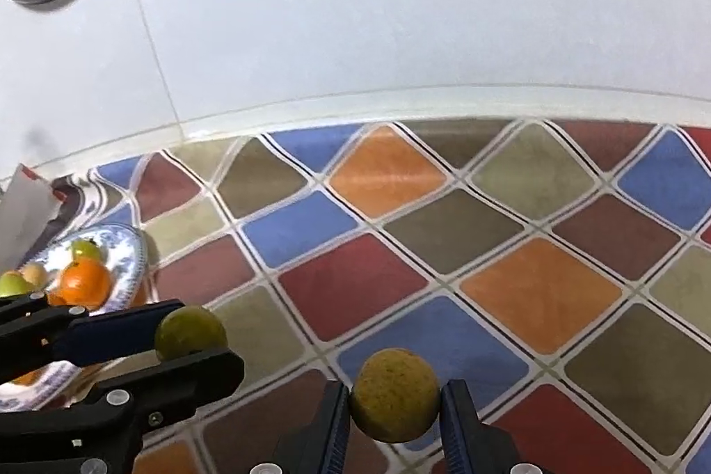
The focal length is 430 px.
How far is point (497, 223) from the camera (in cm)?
26.8
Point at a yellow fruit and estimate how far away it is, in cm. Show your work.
Pixel: (395, 404)
Endpoints: (373, 439), (418, 355)
Apparent span = √((418 − 373)² + (439 − 355)²) = 95 px
Actual span ≈ 2.6 cm
Distance = focal length × actual span ÷ apparent span = 430 × 2.6 ÷ 95 = 11.8 cm
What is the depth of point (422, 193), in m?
0.303
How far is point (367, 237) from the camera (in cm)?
27.5
